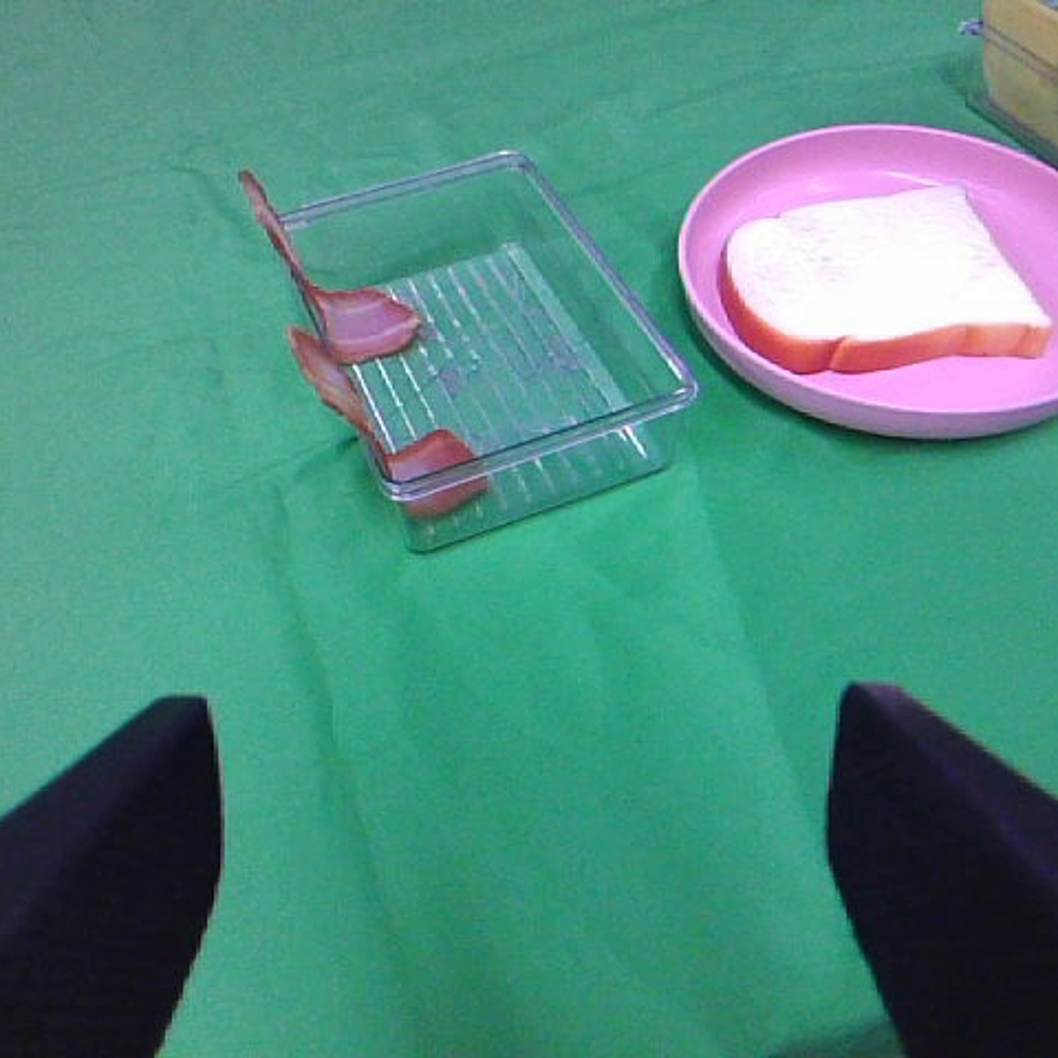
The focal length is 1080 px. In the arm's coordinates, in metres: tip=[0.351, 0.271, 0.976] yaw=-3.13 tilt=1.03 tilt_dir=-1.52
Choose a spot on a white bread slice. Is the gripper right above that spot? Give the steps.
White bread slice: at (889, 281)
Going straight down, the gripper lands: below the image
Error right in the image ≈ 0.163 m
Error up in the image ≈ 0.336 m
Image right, in the arm's axes = (cos(yaw), sin(yaw)) = (cos(-3.13), sin(-3.13)) = (-1.000, -0.012)
Image up, in the arm's axes = (-sin(yaw), cos(yaw)) = (0.012, -1.000)
Move = error right × image right + error up × image up = 0.163 × (-1.000, -0.012) + 0.336 × (0.012, -1.000) = (-0.159, -0.338) m
Goal = tip + move = (0.351, 0.271) + (-0.159, -0.338) = (0.192, -0.067) m
Distance to move = √((-0.159)² + (-0.338)²) = 0.374 m
Lined up (within 0.02 m)? 0.374 ≥ 0.02, so no
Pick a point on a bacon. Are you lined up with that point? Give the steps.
Bacon: at (364, 325)
Going straight down, the gripper lands: below the image
Error right in the image ≈ -0.085 m
Error up in the image ≈ 0.340 m
Image right, in the arm's axes = (cos(yaw), sin(yaw)) = (cos(-3.13), sin(-3.13)) = (-1.000, -0.012)
Image up, in the arm's axes = (-sin(yaw), cos(yaw)) = (0.012, -1.000)
Move = error right × image right + error up × image up = -0.085 × (-1.000, -0.012) + 0.340 × (0.012, -1.000) = (0.089, -0.339) m
Goal = tip + move = (0.351, 0.271) + (0.089, -0.339) = (0.440, -0.068) m
Distance to move = √(0.089² + (-0.339)²) = 0.350 m
Lined up (within 0.02 m)? 0.350 ≥ 0.02, so no
